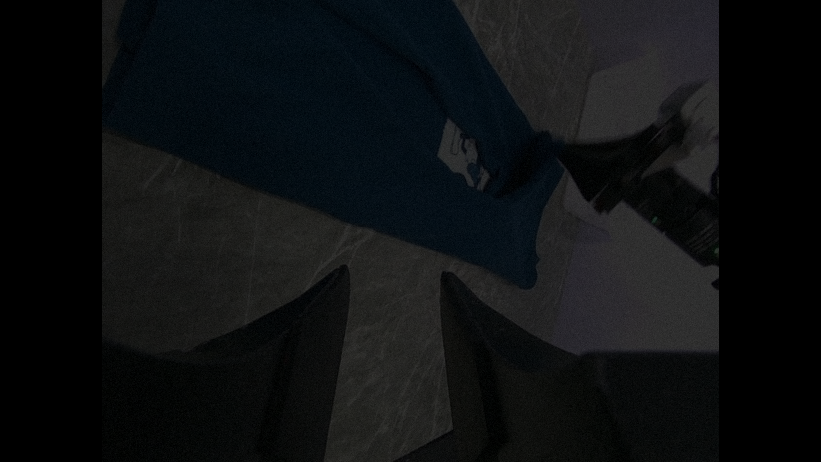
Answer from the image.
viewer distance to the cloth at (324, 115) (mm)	268
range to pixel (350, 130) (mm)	290
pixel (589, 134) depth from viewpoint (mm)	728
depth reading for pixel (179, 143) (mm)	194
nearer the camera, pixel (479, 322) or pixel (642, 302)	pixel (479, 322)
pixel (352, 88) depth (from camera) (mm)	277
